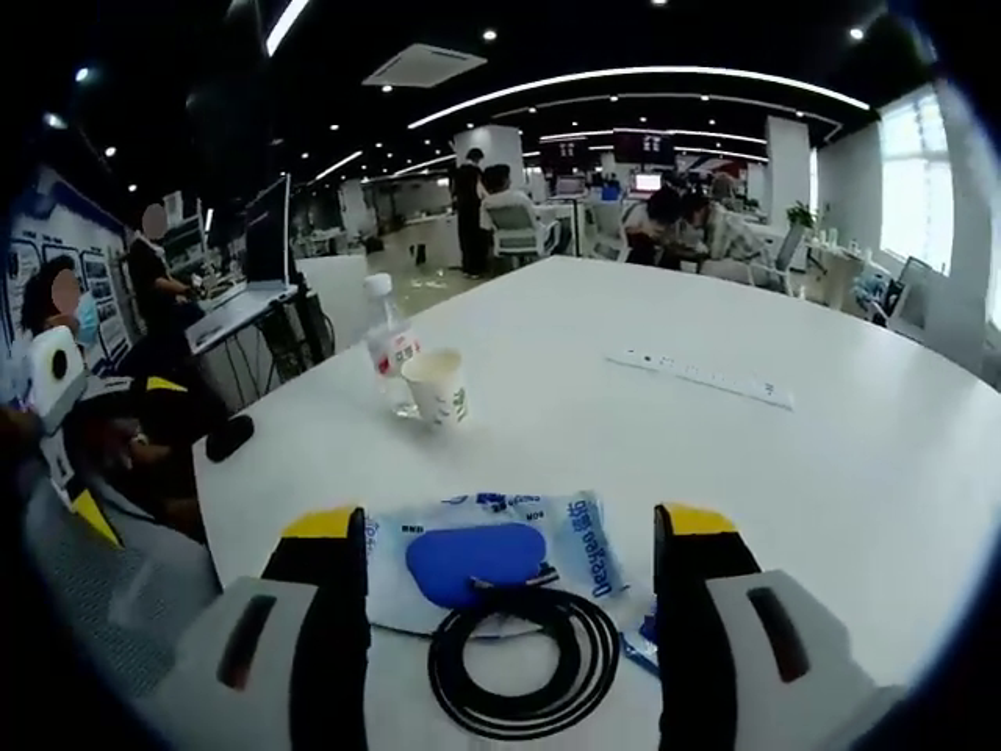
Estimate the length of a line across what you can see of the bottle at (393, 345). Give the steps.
Actual size ≈ 5.8 cm
Endpoints: (370, 353), (417, 338)
Size in the image = √((417 − 370)² + (353 − 338)²) = 49 px
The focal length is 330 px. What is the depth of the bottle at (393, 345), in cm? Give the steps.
Distance = focal length × actual size ÷ size in the image = 330 × 5.8 ÷ 49 = 39.1 cm
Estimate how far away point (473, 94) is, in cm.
362.1
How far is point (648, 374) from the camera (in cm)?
43.7
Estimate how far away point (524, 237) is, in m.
2.736
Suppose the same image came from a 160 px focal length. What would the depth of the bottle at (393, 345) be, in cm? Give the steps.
Distance = focal length × actual size ÷ size in the image = 160 × 5.8 ÷ 49 = 18.9 cm
